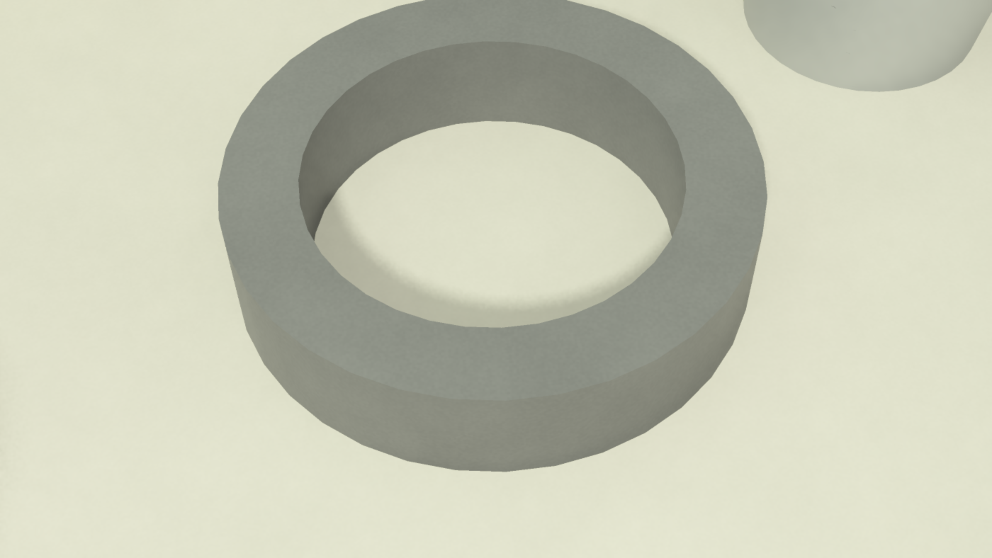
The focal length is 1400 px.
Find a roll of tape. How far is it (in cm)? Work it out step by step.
Pixel: (492, 372)
Opposite edges: (222, 235), (762, 235)
Span in the image = 762 − 222 = 540 px
True span ≈ 10.2 cm
Distance from the camera = focal length × true span / span in the image = 1400 × 10.2 / 540 = 26.4 cm
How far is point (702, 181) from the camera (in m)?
0.274
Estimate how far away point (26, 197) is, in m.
0.304
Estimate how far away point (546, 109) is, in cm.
31.2
